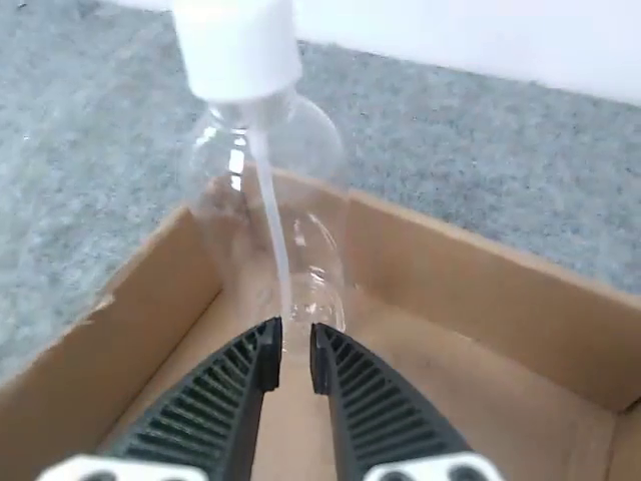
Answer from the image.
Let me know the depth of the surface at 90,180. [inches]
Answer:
9in
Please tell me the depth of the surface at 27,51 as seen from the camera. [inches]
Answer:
12in
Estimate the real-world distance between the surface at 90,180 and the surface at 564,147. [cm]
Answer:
24cm
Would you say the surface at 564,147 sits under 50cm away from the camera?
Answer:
yes
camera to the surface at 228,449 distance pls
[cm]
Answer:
8cm
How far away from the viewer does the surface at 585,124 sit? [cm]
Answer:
24cm
